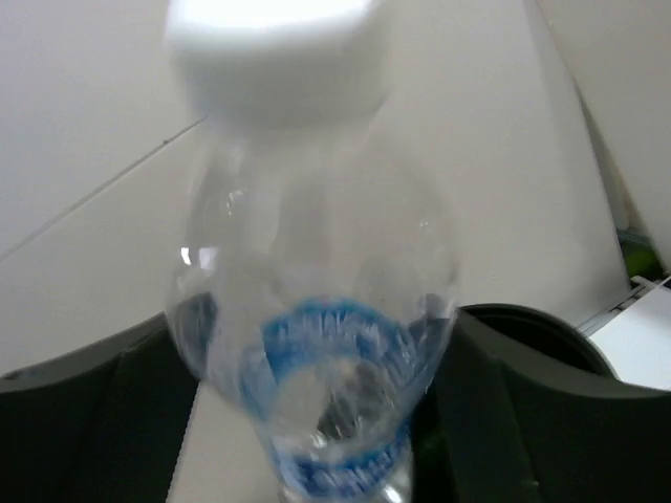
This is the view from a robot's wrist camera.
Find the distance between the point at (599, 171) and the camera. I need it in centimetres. 56.3 cm.
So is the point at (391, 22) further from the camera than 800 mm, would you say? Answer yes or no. No.
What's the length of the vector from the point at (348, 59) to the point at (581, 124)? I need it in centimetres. 32.3 cm.
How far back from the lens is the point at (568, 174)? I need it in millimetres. 555 mm.
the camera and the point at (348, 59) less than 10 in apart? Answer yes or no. No.
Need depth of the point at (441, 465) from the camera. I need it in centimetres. 38.6 cm.
